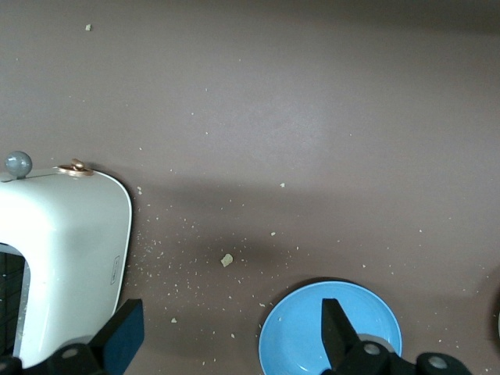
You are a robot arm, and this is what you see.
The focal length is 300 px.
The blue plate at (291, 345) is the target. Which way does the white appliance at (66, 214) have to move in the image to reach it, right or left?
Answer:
right
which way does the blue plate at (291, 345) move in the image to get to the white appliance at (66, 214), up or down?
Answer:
up
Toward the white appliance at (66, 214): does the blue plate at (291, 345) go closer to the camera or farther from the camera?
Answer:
closer
